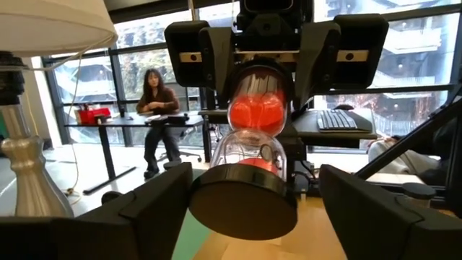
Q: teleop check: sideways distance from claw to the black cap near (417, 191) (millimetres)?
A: 299 mm to the right
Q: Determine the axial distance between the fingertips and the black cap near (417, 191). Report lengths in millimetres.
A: approximately 236 mm
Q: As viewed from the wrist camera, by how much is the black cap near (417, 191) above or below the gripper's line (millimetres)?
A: 169 mm down
